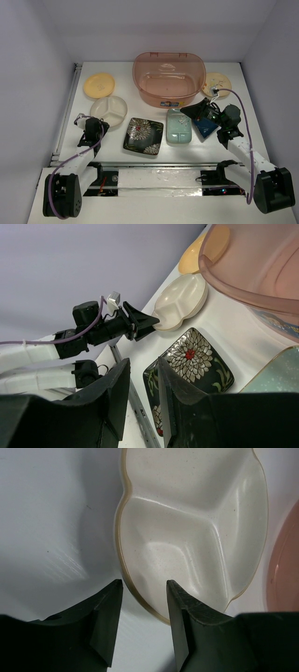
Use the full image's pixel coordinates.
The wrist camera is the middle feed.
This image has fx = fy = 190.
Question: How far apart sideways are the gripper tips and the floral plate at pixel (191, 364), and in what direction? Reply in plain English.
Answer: The left-right offset of the floral plate at pixel (191, 364) with respect to the end effector is 0.100 m to the right.

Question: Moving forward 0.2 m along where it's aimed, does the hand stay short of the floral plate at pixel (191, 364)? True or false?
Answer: False

